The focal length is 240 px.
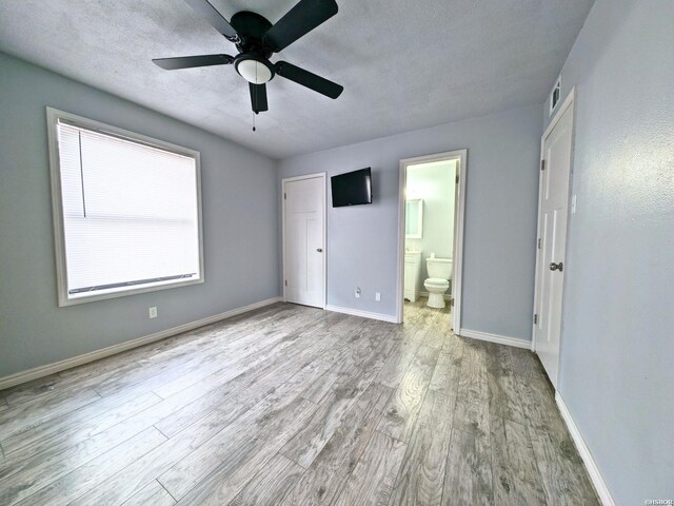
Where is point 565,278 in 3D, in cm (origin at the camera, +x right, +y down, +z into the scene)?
(151, 17, 157)

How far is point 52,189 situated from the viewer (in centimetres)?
192

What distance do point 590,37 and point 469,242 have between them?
1703 mm

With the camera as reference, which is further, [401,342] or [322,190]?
[322,190]

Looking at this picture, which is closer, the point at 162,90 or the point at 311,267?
the point at 162,90

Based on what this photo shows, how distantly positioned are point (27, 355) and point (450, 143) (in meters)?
4.29

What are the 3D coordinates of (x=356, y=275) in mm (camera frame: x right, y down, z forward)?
(279, 324, 3389)

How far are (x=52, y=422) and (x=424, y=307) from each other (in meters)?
3.91

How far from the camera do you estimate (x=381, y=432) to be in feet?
4.51

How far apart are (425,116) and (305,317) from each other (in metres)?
2.85

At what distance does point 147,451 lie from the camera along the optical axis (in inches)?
49.5

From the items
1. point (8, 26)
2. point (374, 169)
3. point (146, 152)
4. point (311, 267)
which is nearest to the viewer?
point (8, 26)

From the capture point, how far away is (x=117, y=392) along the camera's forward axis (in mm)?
1732

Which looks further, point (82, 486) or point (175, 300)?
point (175, 300)

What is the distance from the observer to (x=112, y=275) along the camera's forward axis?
227cm

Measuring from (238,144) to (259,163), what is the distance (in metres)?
0.41

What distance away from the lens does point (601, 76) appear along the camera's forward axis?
1198 millimetres

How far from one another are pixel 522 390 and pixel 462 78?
245 cm

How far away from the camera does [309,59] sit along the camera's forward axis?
5.74 feet

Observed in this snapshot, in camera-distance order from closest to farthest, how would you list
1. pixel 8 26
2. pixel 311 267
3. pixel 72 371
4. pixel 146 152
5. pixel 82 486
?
pixel 82 486, pixel 8 26, pixel 72 371, pixel 146 152, pixel 311 267

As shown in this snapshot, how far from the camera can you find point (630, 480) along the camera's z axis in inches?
33.9

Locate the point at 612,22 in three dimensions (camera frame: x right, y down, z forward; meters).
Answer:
(1.30, -1.08, 1.11)

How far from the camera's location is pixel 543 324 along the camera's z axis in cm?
203
